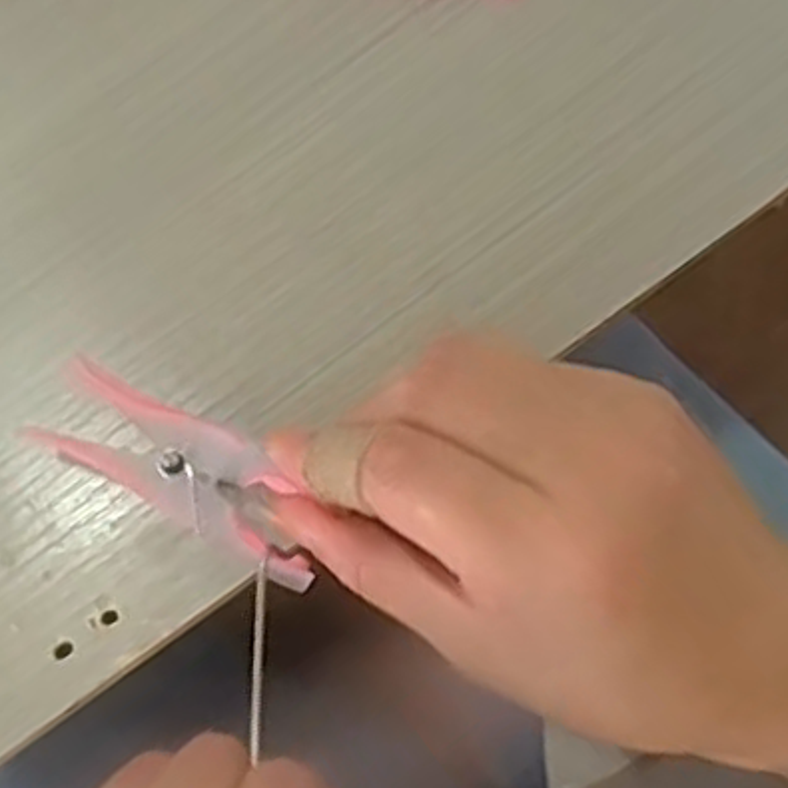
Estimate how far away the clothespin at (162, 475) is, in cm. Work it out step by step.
Edges: (30, 430), (309, 589)
Actual size ≈ 7.7 cm
Apparent size = sqrt((309 - 30)^2 + (589 - 430)^2) = 321 px
Focal length ≈ 1120 px
Distance = focal length * actual size / apparent size = 1120 * 7.7 / 321 = 26.9 cm
